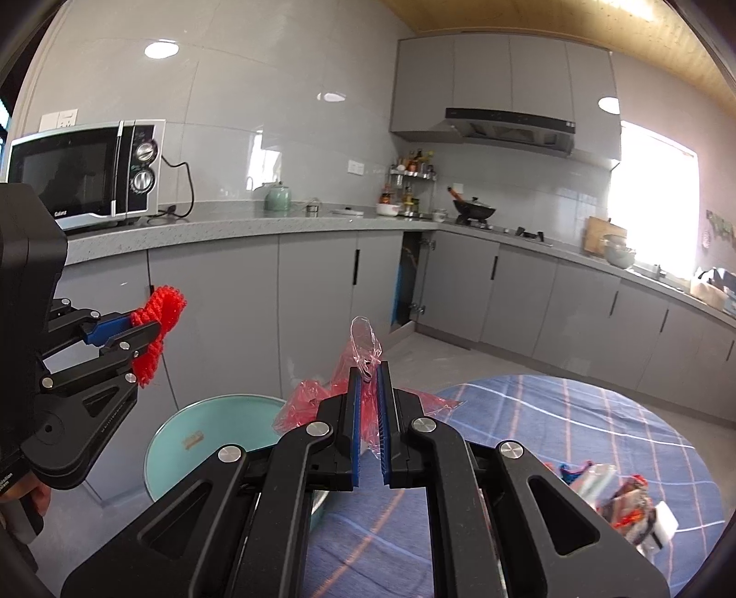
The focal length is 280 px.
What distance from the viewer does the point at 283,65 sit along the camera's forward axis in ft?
3.48

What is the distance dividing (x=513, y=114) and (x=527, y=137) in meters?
0.34

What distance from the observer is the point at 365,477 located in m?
0.23

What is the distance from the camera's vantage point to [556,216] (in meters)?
1.71

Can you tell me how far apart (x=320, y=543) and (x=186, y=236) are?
61.0 cm

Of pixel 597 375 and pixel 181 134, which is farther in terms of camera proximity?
pixel 597 375

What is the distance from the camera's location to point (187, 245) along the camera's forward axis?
552mm

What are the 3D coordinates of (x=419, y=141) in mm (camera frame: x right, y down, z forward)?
(468, -1369, 2129)

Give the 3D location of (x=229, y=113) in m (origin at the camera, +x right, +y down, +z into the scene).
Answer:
(-0.612, -0.850, 0.970)

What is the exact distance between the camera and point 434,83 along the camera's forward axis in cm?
165.2

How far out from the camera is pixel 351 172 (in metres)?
1.78

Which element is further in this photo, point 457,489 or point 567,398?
point 567,398

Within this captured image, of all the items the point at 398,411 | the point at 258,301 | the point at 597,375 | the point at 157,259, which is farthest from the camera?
the point at 597,375

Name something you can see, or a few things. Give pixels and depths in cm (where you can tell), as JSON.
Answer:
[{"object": "microwave", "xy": [87, 170]}, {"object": "red plastic bag", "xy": [363, 359]}, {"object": "blue checked cloth", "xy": [574, 441], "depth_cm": 27.0}, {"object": "bin", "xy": [203, 432], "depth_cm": 31.3}, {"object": "red net", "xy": [158, 318]}, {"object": "white cup", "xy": [665, 525]}]

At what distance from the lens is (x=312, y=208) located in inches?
54.75

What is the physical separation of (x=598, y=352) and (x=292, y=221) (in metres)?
1.79

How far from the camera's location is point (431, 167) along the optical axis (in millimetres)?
2103

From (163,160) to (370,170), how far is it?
1449 mm
